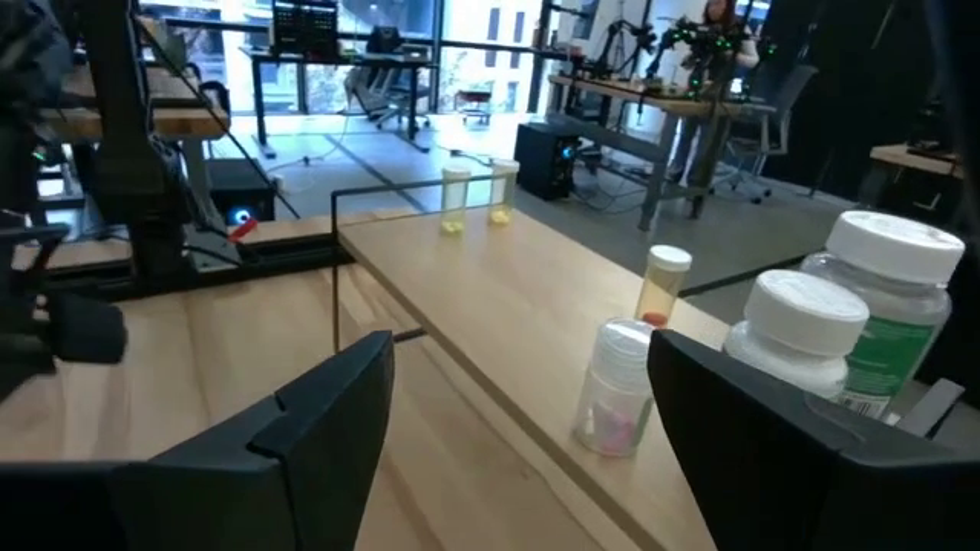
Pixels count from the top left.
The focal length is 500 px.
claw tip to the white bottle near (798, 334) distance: 141 mm.
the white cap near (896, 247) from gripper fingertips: 206 mm.
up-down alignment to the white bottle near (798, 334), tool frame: Down 36 mm.
